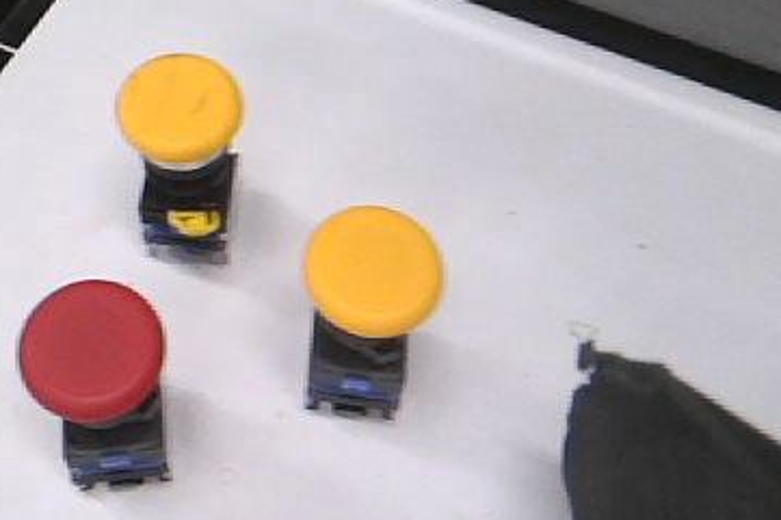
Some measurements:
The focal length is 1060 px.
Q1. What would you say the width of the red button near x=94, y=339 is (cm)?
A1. 3.6 cm

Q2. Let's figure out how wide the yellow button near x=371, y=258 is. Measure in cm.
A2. 3.6 cm

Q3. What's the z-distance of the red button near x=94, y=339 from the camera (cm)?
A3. 27.3 cm

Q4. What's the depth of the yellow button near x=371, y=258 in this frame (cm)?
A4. 28.4 cm

